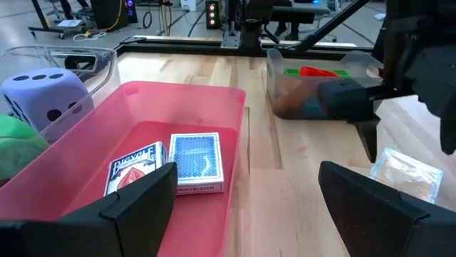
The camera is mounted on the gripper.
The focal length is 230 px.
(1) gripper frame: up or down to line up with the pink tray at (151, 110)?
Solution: For pointing at the pink tray at (151, 110), the required vertical shift in the gripper's own frame is down.
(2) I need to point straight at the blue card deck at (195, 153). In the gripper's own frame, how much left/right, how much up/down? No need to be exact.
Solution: Shift 5 cm to the left and 7 cm down.
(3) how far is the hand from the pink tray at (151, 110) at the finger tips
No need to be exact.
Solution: Distance is 30 cm.
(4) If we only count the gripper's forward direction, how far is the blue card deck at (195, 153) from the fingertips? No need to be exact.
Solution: 17 cm in the pointing direction.
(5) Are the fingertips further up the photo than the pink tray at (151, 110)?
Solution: No.
